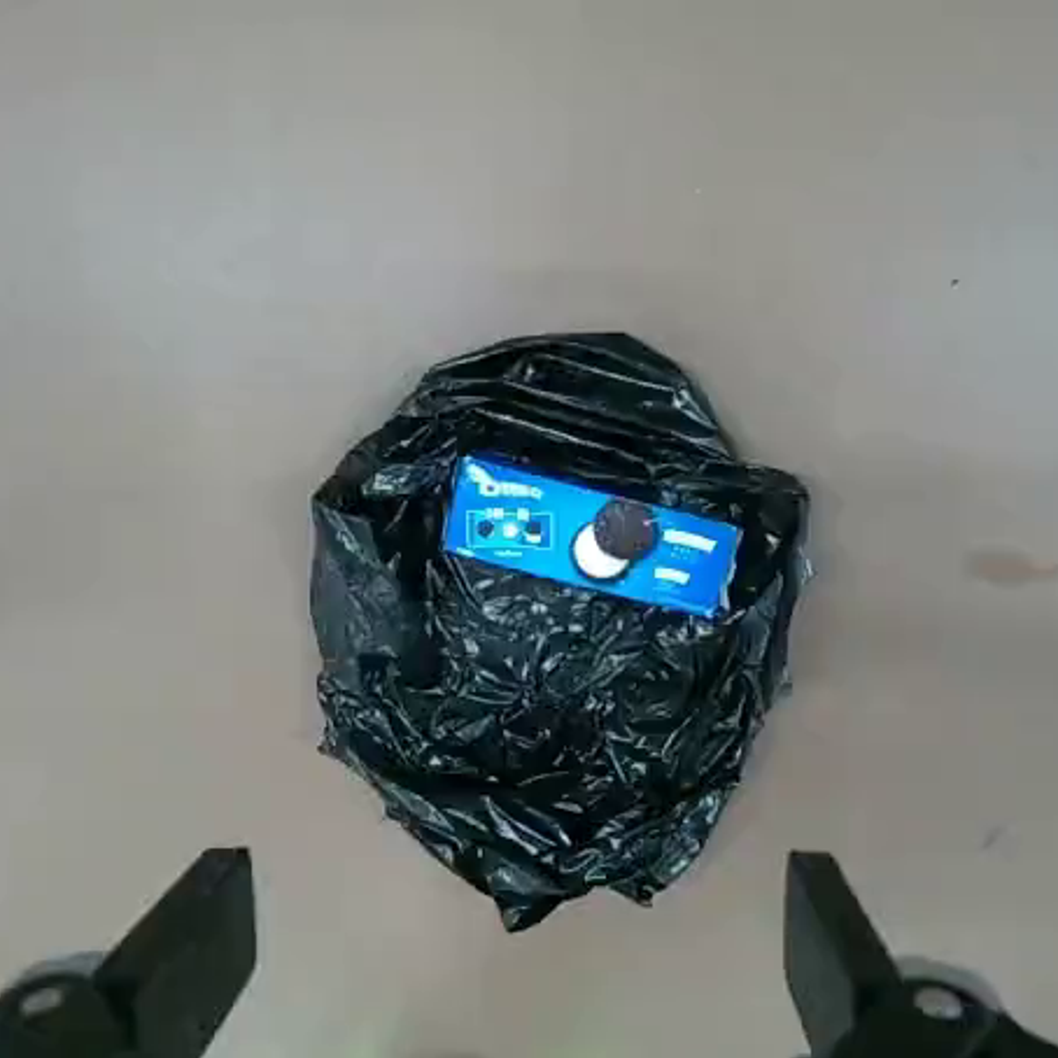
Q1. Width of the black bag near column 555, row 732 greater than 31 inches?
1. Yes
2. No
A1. 2

